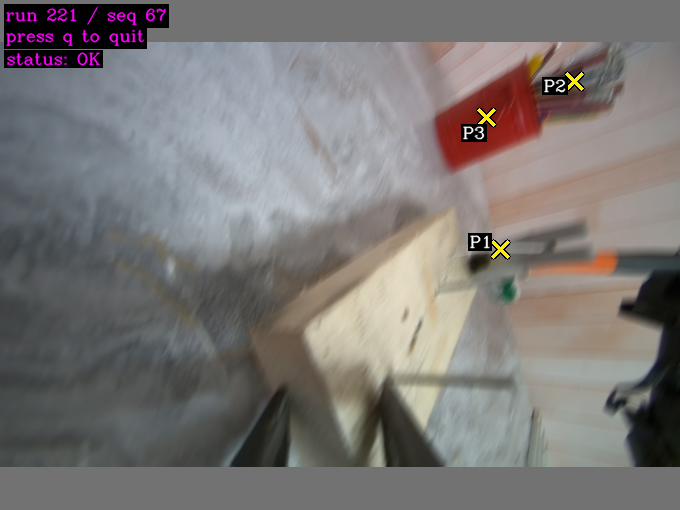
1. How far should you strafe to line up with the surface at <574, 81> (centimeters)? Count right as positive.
26.2
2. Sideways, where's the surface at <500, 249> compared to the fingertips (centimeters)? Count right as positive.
14.9
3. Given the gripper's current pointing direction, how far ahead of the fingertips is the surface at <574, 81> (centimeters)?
25.0
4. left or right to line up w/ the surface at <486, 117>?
right
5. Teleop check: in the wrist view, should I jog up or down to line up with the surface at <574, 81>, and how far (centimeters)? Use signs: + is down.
-13.3
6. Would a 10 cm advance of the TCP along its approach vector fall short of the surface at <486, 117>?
yep
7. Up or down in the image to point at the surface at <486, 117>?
up
